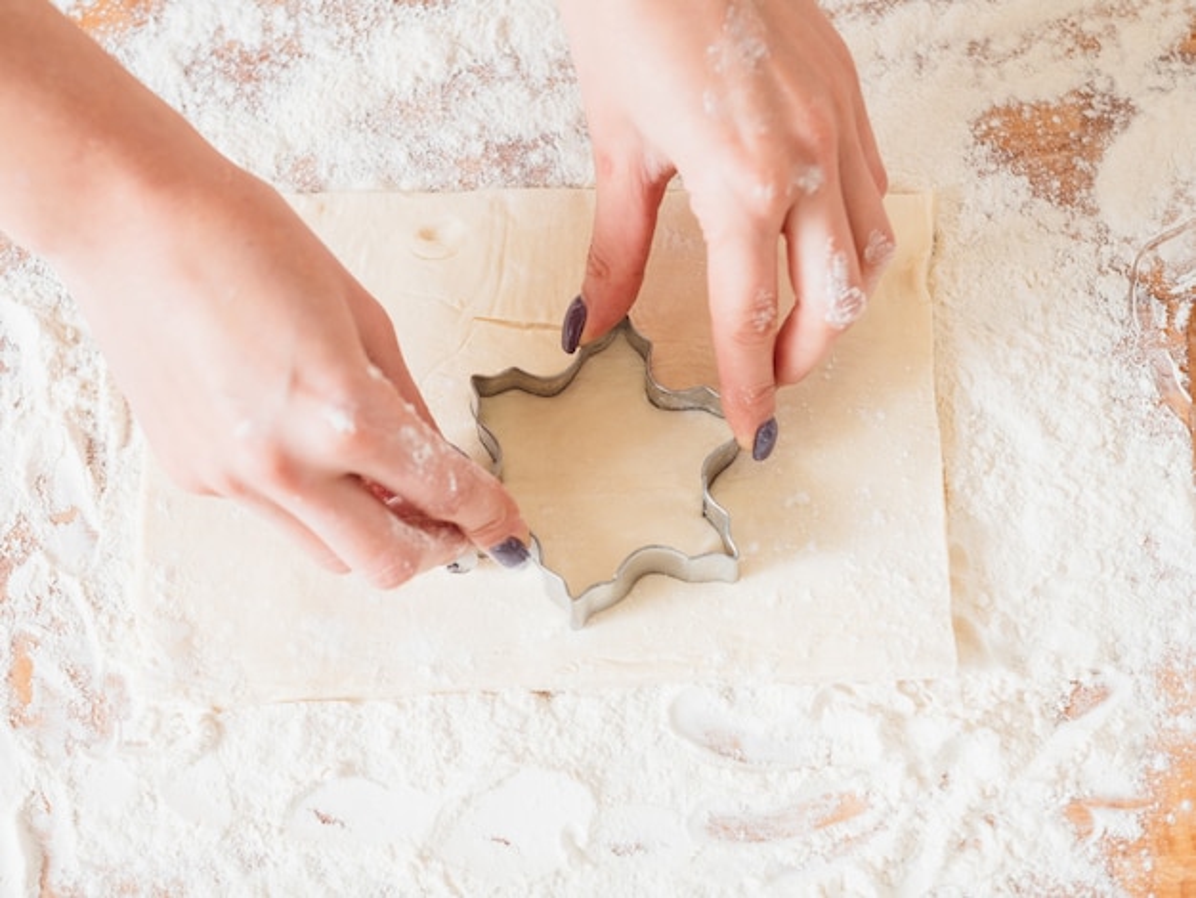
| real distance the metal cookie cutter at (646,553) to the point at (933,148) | 183 millimetres. |
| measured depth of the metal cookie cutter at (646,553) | 567 millimetres. |
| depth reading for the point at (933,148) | 634 millimetres. |
